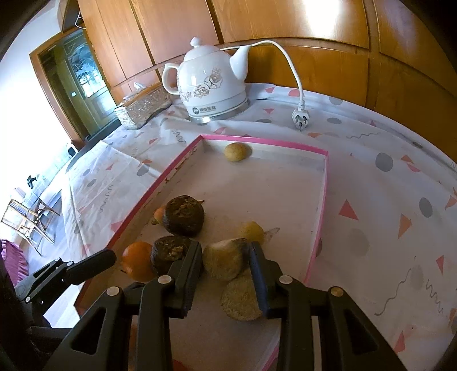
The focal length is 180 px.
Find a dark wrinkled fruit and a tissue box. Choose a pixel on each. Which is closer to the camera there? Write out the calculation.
Dark wrinkled fruit: at (183, 214), depth ≈ 16.3 cm
Tissue box: at (140, 107), depth ≈ 44.8 cm
Comparison: 16.3 < 44.8
Closer: dark wrinkled fruit
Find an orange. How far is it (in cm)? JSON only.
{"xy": [137, 266], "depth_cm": 13.4}
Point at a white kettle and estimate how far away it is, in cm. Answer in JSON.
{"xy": [211, 88], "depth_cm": 29.4}
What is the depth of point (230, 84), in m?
0.30
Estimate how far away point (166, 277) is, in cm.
7.9
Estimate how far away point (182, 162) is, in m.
0.24
